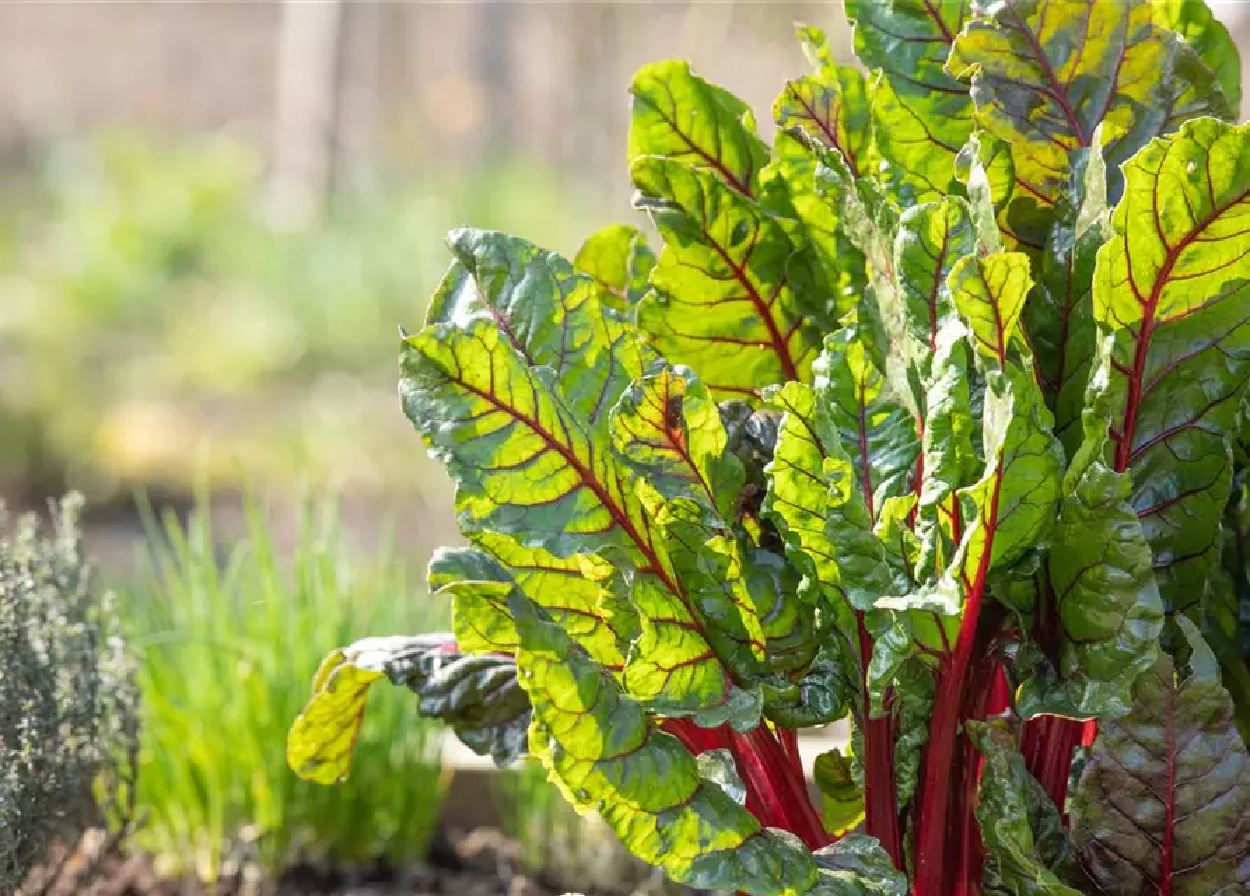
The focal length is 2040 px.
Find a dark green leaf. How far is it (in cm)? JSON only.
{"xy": [436, 690], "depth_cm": 99.2}
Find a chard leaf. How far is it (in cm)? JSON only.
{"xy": [563, 499], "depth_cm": 85.6}
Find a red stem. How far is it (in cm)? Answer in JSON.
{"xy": [878, 767], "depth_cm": 88.8}
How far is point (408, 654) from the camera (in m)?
0.998
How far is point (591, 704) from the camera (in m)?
0.794
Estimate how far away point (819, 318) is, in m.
0.978
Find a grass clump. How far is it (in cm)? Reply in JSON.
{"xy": [258, 686], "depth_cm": 122.6}
